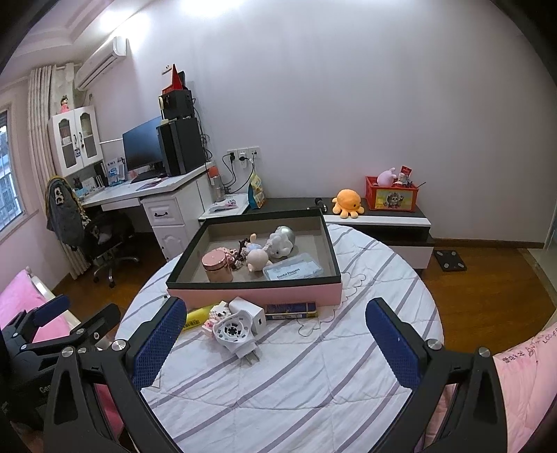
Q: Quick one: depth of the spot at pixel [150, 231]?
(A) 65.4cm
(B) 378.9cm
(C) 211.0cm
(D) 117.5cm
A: (C) 211.0cm
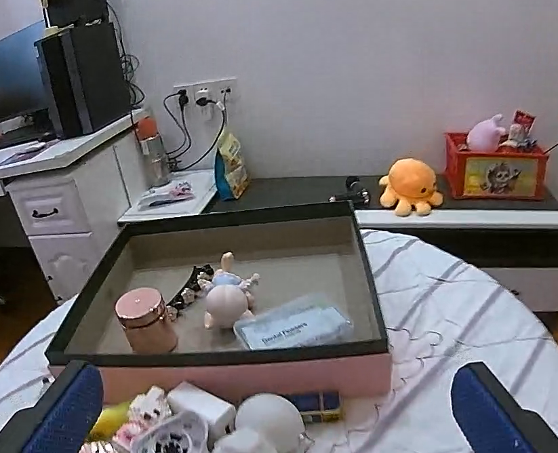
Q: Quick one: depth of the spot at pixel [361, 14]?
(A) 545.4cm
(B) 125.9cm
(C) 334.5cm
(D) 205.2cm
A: (B) 125.9cm
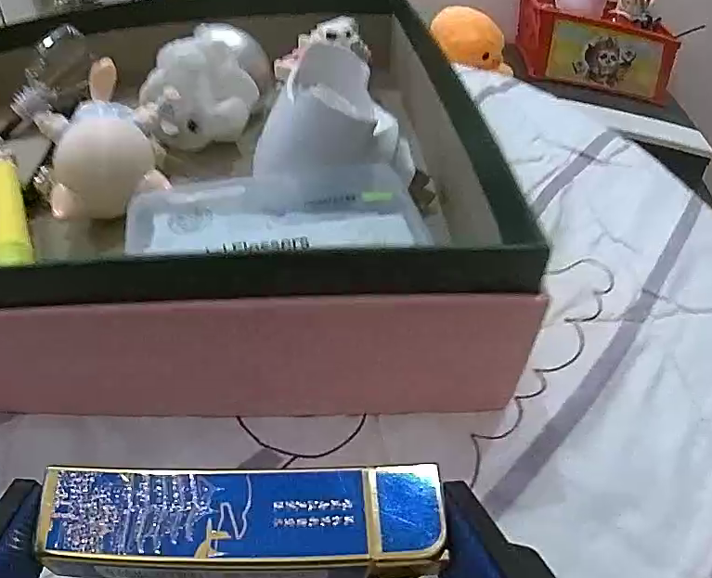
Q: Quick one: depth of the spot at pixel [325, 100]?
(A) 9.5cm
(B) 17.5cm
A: (B) 17.5cm
